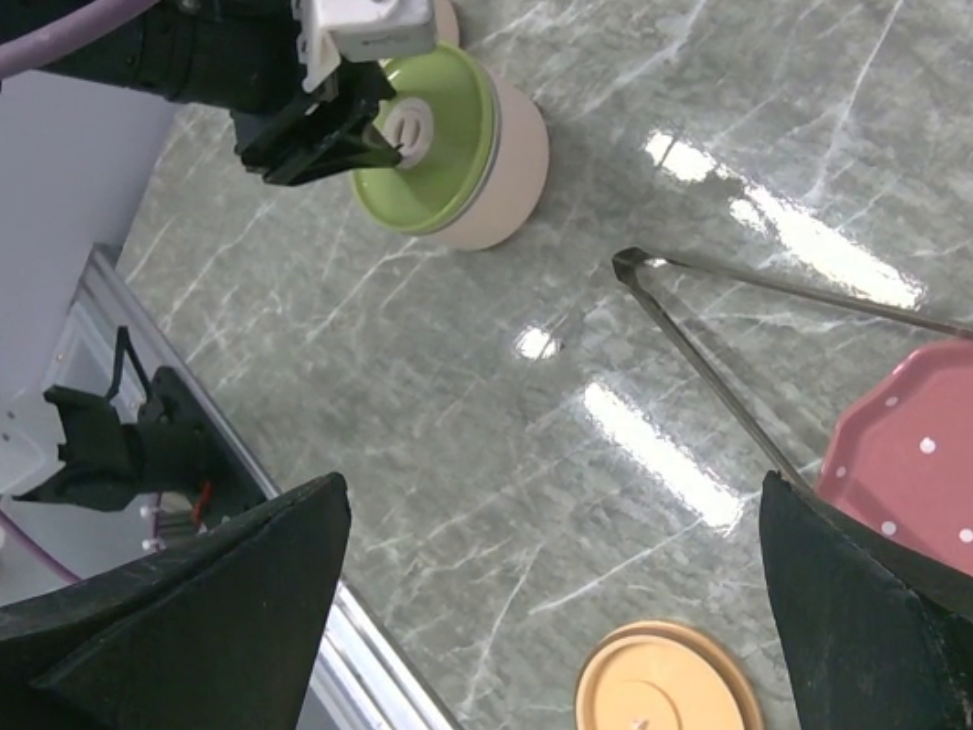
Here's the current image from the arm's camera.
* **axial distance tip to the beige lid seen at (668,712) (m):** 0.04
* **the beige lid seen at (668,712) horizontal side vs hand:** right
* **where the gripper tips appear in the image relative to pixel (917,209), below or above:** below
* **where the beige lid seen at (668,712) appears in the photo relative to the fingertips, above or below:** below
